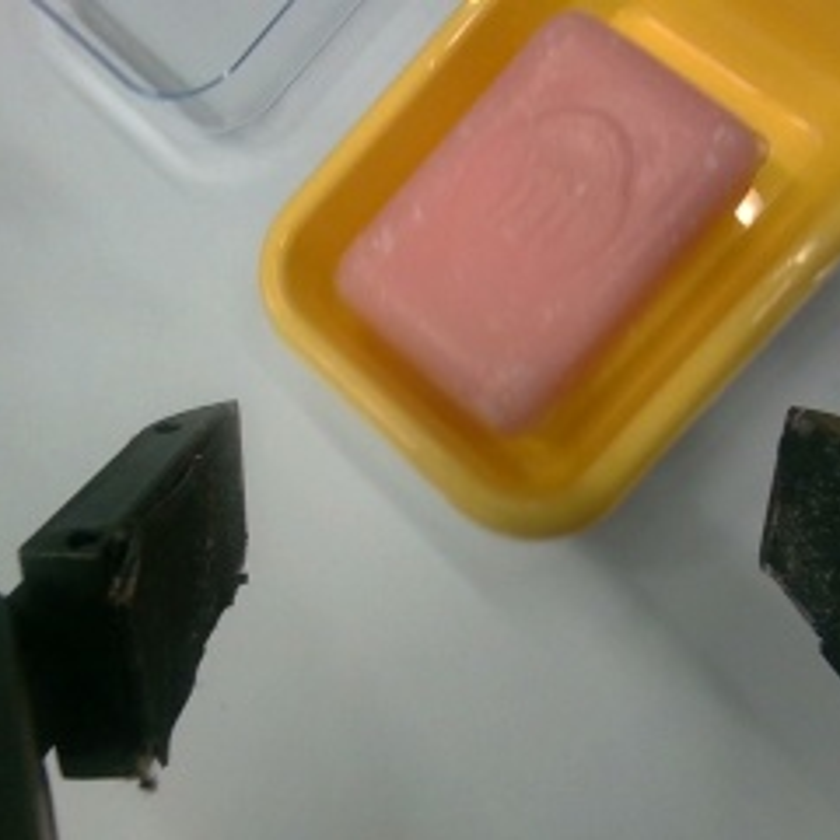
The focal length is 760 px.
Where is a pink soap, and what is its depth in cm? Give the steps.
Pixel: (547, 215)
Edge pixels: (416, 368), (674, 73)
Size in the image = √((674 − 416)² + (368 − 73)²) = 392 px
Real size ≈ 7.5 cm
Distance = focal length × real size / size in the image = 760 × 7.5 / 392 = 14.5 cm
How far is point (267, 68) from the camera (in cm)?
21.1
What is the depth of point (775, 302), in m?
0.141
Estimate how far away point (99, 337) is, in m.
0.213
